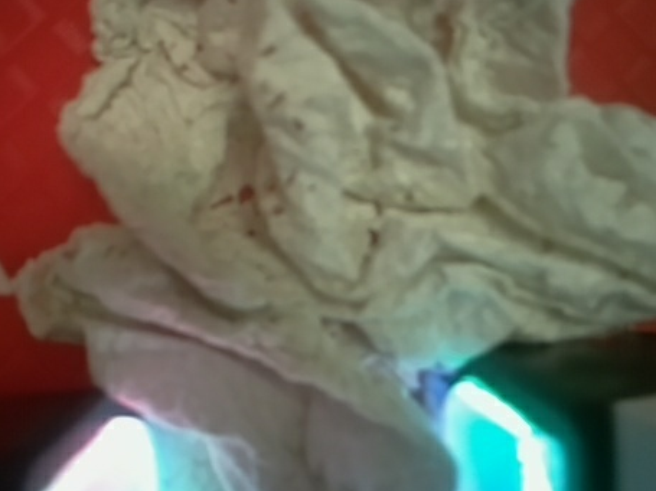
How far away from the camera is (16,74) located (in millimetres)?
67

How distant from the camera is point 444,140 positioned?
6.3 cm

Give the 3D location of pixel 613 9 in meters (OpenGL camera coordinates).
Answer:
(0.048, 0.040, -0.078)

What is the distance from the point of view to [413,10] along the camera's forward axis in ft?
0.225

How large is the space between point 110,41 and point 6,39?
0.020 meters

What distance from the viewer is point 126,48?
64mm

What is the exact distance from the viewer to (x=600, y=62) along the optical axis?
0.078 meters

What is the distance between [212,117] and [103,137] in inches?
0.59

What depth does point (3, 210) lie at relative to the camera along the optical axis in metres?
0.064

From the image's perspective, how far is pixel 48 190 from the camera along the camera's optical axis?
0.212ft

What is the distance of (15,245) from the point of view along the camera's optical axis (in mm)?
64

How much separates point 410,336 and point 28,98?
0.065 meters

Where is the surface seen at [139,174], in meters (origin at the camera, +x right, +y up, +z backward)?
(-0.025, 0.009, -0.062)

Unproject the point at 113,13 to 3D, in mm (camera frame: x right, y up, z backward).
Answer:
(-30, 32, -63)

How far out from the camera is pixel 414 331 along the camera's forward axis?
0.063 m
